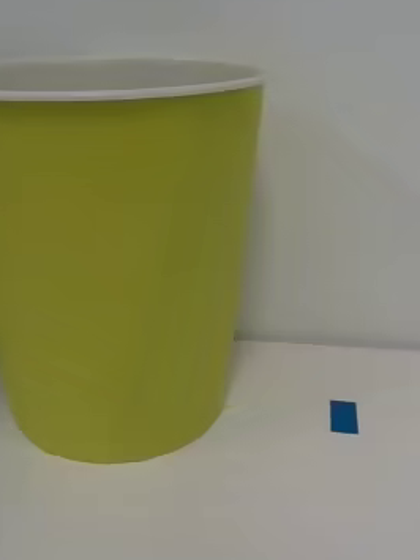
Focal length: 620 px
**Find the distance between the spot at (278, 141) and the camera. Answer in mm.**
The spot at (278, 141) sits about 476 millimetres away.

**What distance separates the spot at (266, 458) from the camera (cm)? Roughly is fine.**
The spot at (266, 458) sits about 40 centimetres away.

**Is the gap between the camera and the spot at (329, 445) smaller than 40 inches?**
yep

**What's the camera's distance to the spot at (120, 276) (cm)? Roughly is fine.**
Estimated at 33 centimetres.

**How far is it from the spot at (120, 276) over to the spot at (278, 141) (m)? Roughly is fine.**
Estimated: 0.21 metres.

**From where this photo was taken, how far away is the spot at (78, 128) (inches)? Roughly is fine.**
Estimated at 11 inches.

